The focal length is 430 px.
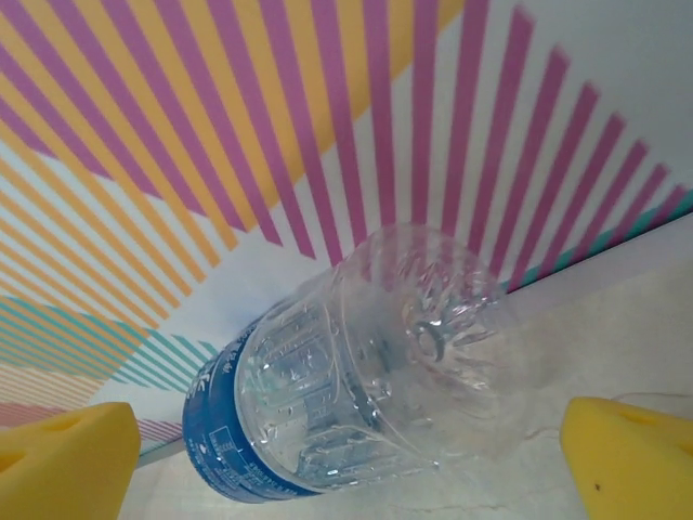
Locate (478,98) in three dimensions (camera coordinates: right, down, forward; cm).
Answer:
(2.8, -3.4, 8.8)

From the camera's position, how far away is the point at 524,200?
11.3 centimetres

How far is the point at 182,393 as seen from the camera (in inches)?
10.37

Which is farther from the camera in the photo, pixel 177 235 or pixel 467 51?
pixel 177 235

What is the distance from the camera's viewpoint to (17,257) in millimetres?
135

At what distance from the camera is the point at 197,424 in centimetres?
14.6

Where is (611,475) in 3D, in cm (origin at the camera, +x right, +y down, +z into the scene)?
(5.0, 3.9, 7.7)

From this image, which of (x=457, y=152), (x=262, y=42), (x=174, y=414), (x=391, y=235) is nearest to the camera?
(x=262, y=42)

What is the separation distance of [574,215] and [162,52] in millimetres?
108

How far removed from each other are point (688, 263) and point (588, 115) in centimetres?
4.6

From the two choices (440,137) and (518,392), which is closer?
(440,137)

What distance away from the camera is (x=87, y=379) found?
24.0 cm

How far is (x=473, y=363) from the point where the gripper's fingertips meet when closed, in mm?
53

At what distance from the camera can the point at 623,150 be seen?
98 millimetres

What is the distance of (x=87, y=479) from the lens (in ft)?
0.25

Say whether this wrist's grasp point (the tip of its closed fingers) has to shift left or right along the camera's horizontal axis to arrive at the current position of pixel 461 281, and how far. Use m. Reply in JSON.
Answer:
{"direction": "right", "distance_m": 0.034}

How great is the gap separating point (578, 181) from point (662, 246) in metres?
0.03

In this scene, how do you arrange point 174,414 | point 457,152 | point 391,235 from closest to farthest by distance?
point 457,152
point 391,235
point 174,414

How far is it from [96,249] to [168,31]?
8.1 centimetres

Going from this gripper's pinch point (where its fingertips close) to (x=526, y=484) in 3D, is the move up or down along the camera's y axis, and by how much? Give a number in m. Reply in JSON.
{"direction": "down", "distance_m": 0.026}

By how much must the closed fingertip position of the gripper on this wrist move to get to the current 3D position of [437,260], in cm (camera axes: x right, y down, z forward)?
(2.7, -3.5, 3.1)

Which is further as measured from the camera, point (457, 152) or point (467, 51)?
point (457, 152)

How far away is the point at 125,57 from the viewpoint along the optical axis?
0.08 m

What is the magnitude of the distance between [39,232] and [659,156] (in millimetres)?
167

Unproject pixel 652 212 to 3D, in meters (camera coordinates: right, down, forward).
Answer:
(0.085, -0.013, 0.115)

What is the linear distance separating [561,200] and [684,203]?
0.105 ft

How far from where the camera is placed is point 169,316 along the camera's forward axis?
0.17 meters
